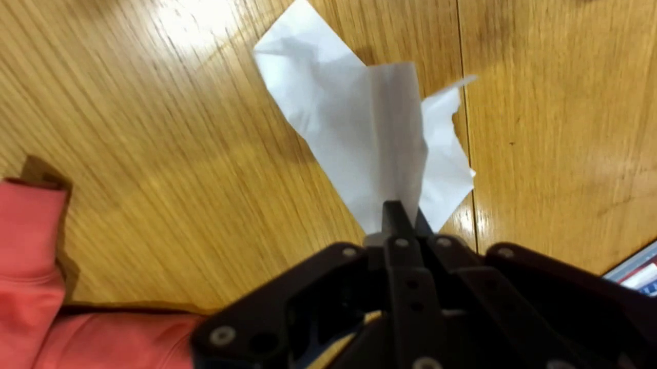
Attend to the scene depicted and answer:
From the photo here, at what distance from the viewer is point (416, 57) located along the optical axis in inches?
10.52

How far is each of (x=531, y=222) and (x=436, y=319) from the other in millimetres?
338

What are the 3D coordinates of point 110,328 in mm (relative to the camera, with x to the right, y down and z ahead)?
(-197, 127, 335)

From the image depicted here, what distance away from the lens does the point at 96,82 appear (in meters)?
0.246

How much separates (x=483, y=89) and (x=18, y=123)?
330 mm

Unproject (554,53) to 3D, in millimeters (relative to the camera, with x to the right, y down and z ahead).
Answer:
(166, -99, 280)

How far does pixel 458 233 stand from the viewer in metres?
0.368

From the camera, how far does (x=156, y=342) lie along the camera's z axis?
13.04 inches

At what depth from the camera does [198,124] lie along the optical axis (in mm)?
271

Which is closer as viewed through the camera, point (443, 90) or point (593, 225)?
point (443, 90)

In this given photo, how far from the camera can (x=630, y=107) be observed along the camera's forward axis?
0.315 metres

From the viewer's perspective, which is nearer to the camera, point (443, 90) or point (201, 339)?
point (201, 339)

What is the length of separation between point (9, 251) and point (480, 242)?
0.394 meters

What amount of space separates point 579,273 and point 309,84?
0.639 feet

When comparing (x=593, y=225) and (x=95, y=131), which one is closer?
(x=95, y=131)

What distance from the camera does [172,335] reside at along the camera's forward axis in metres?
0.340

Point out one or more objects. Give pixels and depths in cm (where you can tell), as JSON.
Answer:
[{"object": "table", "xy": [179, 215], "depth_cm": 31.2}, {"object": "white tissue", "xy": [333, 113]}]

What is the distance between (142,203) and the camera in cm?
30.0
